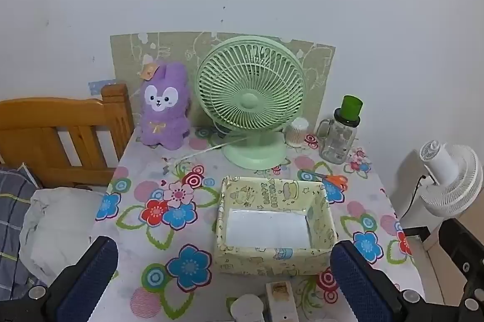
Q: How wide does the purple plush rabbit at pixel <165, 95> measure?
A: 12 cm
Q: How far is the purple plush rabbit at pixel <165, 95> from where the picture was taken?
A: 61 cm
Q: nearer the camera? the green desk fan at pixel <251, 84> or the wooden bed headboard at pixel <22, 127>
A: the green desk fan
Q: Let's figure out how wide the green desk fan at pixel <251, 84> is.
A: 21 cm
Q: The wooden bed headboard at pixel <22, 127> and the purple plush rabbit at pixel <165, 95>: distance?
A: 58 cm
